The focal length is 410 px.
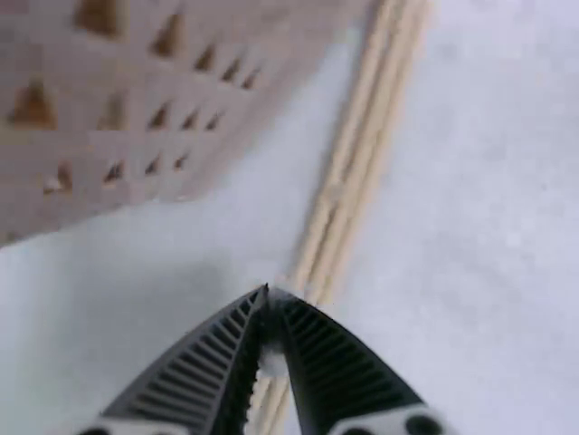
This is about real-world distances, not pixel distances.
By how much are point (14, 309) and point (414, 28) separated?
202 mm

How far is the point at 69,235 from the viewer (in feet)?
0.57

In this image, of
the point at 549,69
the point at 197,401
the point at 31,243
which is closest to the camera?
the point at 197,401

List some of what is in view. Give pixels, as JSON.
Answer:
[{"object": "basket wall", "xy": [137, 91]}]

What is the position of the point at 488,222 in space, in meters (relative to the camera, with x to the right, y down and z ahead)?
(0.075, 0.001, 0.154)

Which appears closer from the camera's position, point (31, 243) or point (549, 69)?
point (549, 69)

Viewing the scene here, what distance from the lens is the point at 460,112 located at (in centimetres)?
14.5

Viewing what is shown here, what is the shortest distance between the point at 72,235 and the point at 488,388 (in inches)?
7.28

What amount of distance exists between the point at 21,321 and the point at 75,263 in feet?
0.14

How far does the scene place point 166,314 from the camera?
0.18 m

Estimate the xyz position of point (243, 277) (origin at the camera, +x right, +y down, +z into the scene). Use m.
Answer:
(-0.019, 0.024, 0.169)

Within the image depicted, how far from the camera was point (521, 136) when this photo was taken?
14.5cm

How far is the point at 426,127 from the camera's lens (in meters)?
0.15

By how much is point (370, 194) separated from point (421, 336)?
0.06 m

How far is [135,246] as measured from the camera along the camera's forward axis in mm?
171

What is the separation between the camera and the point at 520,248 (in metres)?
0.15

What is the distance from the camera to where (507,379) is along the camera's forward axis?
168 millimetres

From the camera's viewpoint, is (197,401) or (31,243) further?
(31,243)
